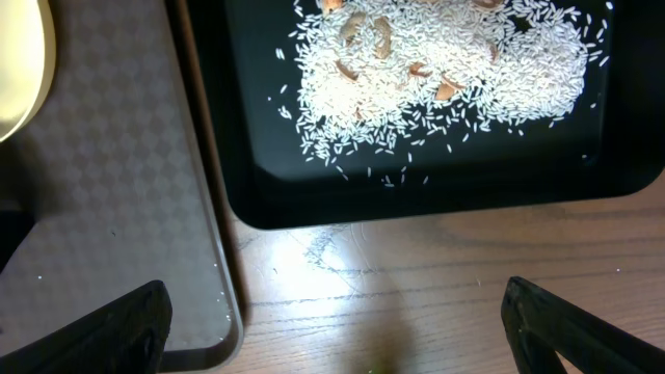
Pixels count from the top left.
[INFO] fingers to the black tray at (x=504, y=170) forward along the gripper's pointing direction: 157 millimetres
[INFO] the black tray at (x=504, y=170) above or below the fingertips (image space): above
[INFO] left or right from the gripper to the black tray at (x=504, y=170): right
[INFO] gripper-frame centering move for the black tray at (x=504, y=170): right 127 millimetres, down 21 millimetres
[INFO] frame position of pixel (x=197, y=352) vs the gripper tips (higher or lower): lower
